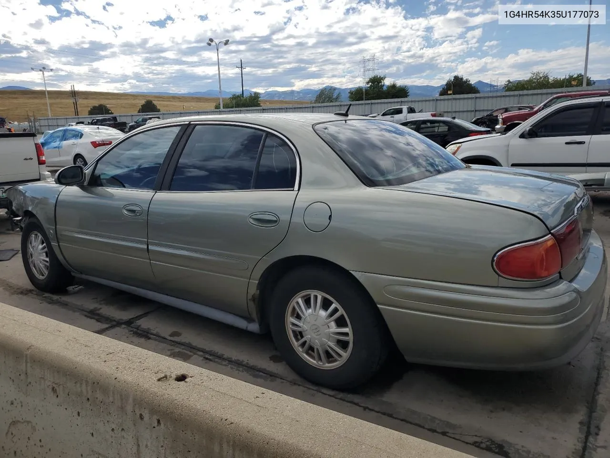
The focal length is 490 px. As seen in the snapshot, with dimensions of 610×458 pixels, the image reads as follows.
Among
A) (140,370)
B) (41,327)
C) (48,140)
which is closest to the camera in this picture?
(140,370)

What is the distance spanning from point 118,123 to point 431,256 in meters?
36.5

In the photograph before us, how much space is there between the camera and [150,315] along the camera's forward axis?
410 cm

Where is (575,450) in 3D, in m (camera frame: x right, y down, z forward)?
(1.25, 1.02, 2.28)

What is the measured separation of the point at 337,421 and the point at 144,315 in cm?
287

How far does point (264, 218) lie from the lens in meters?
2.89

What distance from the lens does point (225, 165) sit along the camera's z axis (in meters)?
3.31

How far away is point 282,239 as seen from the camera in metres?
2.79

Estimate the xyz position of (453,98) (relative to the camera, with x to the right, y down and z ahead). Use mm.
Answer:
(9854, -8655, 32625)

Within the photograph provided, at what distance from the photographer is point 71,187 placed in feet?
14.0

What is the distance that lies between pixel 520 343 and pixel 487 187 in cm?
88

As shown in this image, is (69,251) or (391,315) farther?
(69,251)

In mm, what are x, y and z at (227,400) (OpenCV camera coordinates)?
(-271, 601, 1729)

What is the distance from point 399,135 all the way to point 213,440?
2.53 meters

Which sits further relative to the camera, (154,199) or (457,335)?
(154,199)

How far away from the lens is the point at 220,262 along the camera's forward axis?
3105 millimetres

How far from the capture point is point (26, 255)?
4723mm

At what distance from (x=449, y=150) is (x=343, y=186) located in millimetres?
6062

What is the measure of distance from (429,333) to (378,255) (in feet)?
1.48

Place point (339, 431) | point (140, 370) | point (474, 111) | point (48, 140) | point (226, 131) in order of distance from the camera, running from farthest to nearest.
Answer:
point (474, 111), point (48, 140), point (226, 131), point (140, 370), point (339, 431)

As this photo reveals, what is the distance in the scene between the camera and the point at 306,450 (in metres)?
1.49

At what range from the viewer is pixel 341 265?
2.58 m

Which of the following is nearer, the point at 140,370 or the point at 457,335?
the point at 140,370
